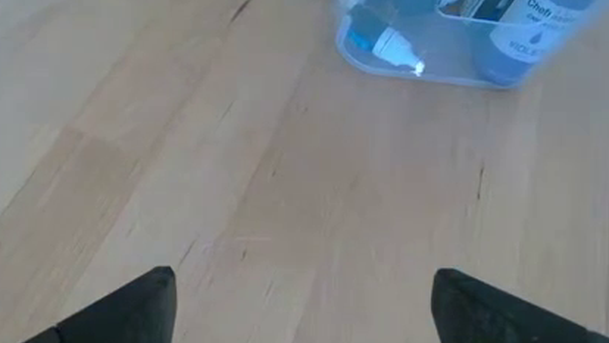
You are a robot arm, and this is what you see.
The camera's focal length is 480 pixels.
is the larger blue-labelled bottle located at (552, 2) left or right of the white cap located at (393, 49) in this picture?
right
fingertips past the white cap located at (393, 49) after moving the gripper 37 centimetres forward? (yes/no)
yes
Would a 8 centimetres advance along the gripper axis move the fingertips beyond the level of the larger blue-labelled bottle? (yes/no)
no
Which vertical direction in the image should the gripper move in to line up with the white cap located at (393, 49)?
up
